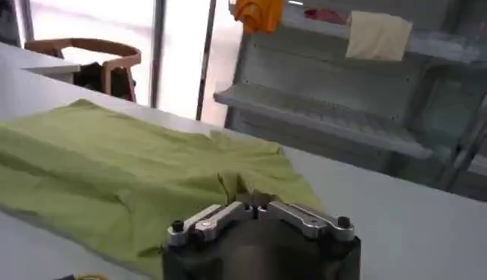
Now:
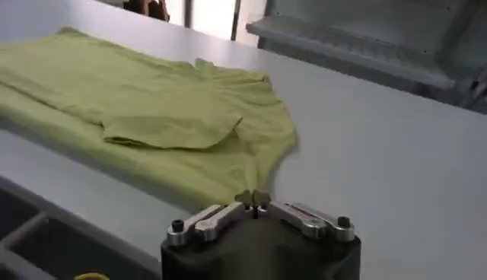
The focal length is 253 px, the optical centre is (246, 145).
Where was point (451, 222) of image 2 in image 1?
out of view
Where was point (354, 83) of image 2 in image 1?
[341, 172]
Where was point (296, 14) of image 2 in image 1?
[264, 82]
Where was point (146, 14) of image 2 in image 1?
[107, 81]
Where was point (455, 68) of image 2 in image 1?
[426, 136]
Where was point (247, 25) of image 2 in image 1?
[215, 94]
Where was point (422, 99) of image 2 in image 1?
[421, 188]
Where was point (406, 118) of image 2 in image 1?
[417, 225]
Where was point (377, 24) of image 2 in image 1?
[344, 93]
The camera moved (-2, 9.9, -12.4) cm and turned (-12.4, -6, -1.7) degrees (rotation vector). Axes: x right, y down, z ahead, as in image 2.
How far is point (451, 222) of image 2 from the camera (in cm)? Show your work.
Same point in image 1: out of view, so can't triangulate
Estimated depth ≈ 28.2 cm
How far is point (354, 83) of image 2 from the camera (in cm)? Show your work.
Same point in image 1: (341, 172)
Lens distortion: small
Without the rotation = (341, 172) rotated by (12.4, 6, 1.7) degrees = (372, 120)
Parallax in y = 120 − 83 = 37 px
Pixels from centre = 120 − 145 = -25 px
Depth = (focal length × move down − pixels from centre × move ahead) ÷ parallax = (253 × 9.9 − (-25) × (-12.4)) ÷ 37 = (2504.7 − 310) ÷ 37 = 2194.7 ÷ 37 = 59.3 cm
